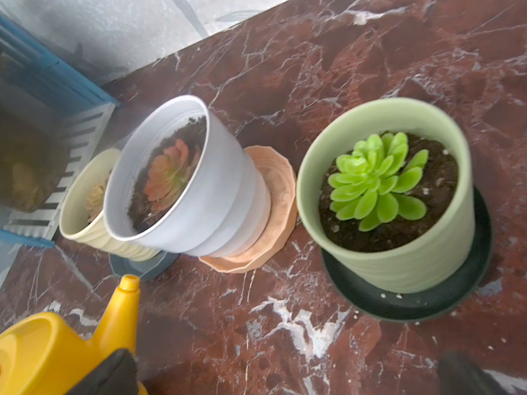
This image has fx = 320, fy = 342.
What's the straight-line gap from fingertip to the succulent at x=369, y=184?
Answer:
12.3 centimetres
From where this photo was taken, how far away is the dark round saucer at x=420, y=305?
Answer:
23.1 centimetres
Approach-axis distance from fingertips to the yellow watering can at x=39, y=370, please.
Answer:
7.3 centimetres
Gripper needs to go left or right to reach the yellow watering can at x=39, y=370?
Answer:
left
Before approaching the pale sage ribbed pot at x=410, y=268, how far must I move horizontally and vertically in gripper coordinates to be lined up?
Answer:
7.0 centimetres right, 3.5 centimetres down
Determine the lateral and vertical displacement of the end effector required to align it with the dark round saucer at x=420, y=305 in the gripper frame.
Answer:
9.7 centimetres right, 9.1 centimetres down
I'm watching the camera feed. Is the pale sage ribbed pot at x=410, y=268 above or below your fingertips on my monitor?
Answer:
above
